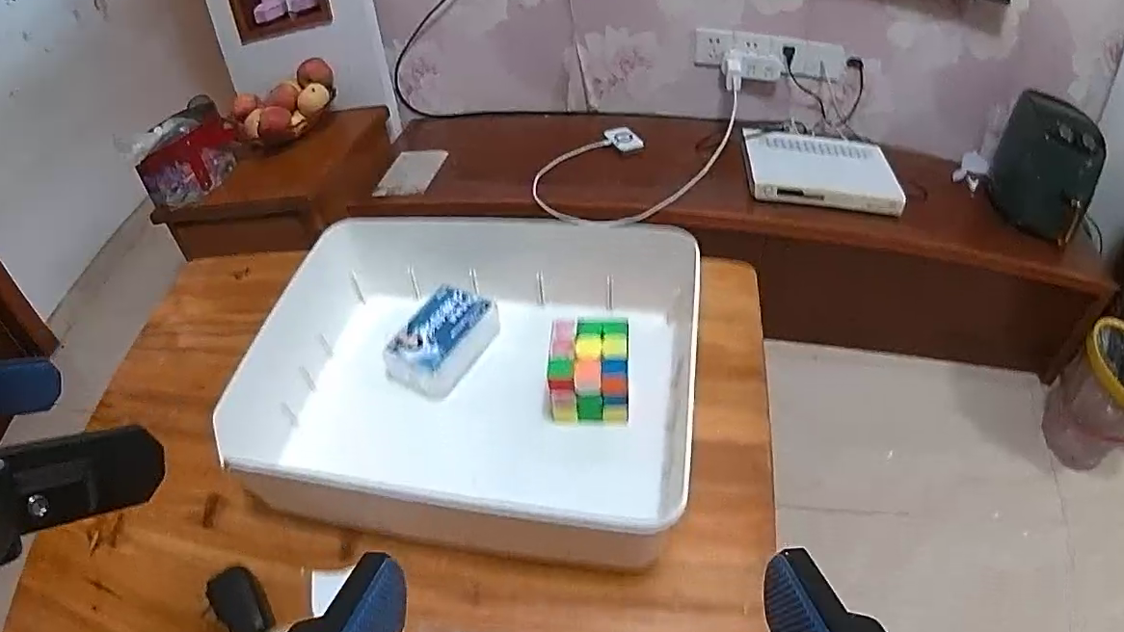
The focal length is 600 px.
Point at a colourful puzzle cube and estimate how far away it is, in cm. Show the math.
Position in the image: (586, 362)
Edge pixels: (588, 319), (588, 422)
Apparent size = 422 - 319 = 103 px
True size ≈ 7.1 cm
Distance from the camera = focal length × true size / apparent size = 600 × 7.1 / 103 = 41.4 cm
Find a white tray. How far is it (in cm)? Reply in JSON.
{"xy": [313, 423], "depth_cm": 43.3}
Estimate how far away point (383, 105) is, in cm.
120.4
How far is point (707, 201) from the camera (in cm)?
105.1
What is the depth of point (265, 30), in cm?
104.3
